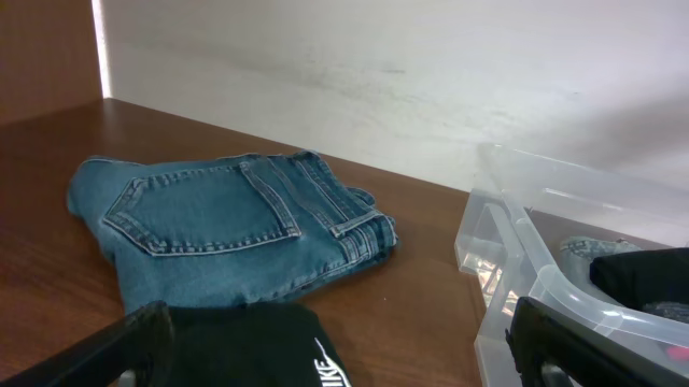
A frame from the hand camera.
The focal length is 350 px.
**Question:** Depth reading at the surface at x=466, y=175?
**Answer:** 61.5 centimetres

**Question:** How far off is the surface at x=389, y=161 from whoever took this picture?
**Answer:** 63.1 centimetres

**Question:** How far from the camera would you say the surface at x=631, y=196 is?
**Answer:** 41.7 centimetres

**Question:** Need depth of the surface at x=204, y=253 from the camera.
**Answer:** 28.3 centimetres

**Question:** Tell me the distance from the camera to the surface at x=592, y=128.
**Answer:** 54.1 centimetres

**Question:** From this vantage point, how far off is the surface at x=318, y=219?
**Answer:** 35.9 centimetres

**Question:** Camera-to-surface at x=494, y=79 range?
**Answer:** 53.6 centimetres

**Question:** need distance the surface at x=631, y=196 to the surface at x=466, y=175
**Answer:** 24.0 centimetres

